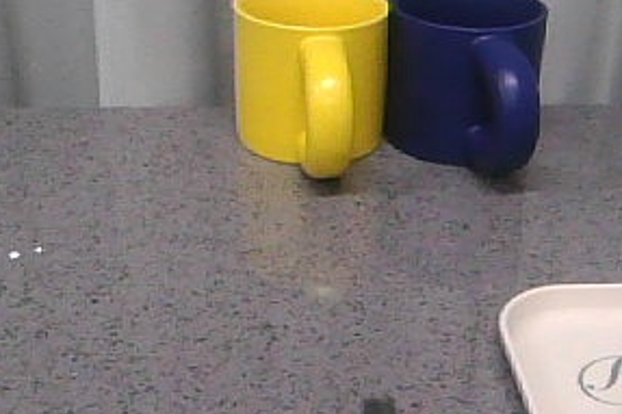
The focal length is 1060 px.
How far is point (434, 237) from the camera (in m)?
0.533
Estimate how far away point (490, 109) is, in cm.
55.6
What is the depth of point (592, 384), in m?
0.428
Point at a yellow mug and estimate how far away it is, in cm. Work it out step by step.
Pixel: (306, 35)
Edges: (235, 79), (384, 79)
Apparent size = 384 - 235 = 149 px
Physical size ≈ 8.4 cm
Depth = focal length × physical size / apparent size = 1060 × 8.4 / 149 = 59.8 cm
